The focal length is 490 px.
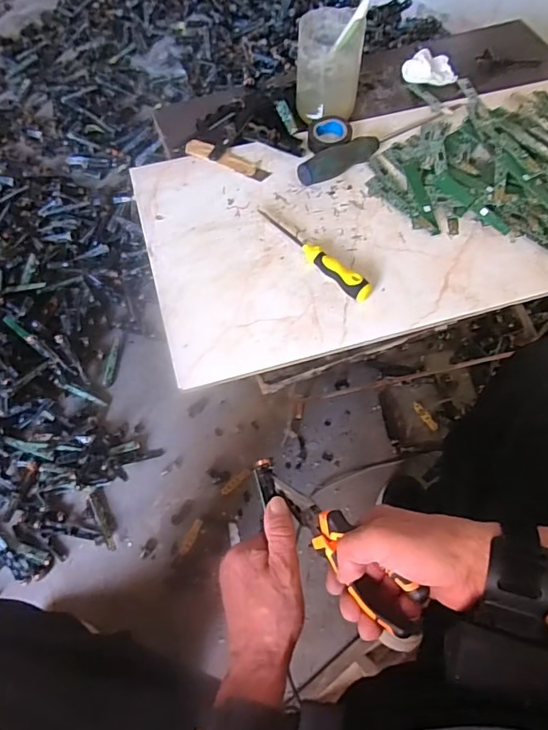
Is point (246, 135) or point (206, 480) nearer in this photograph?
point (246, 135)

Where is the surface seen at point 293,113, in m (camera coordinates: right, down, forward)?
(0.024, -0.308, 0.595)

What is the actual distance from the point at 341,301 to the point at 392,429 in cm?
45.8

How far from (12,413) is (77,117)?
29.71 inches

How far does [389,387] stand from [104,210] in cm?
71.0

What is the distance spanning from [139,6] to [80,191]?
613mm

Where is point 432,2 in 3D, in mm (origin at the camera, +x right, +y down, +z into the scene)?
(378, -866, 1159)

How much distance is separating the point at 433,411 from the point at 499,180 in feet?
1.516

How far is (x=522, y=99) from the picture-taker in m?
0.590

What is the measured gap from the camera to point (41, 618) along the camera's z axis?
36.7cm

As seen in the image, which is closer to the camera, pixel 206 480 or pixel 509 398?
pixel 509 398

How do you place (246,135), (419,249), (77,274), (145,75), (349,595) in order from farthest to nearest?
1. (145,75)
2. (77,274)
3. (246,135)
4. (419,249)
5. (349,595)

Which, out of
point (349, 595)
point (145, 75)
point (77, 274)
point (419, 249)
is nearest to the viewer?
point (349, 595)

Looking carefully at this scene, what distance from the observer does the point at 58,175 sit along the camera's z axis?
1.088 metres

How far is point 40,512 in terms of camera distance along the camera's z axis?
79.3 centimetres

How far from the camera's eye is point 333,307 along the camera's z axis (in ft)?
1.570

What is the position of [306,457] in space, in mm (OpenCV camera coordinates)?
(58, 163, 859)

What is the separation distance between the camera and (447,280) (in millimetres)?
495

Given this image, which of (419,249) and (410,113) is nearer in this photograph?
(419,249)

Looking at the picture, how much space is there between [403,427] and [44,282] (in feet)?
2.404

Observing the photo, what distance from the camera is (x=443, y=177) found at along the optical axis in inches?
20.82

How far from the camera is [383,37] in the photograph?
1234 mm

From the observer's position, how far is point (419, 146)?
558 mm
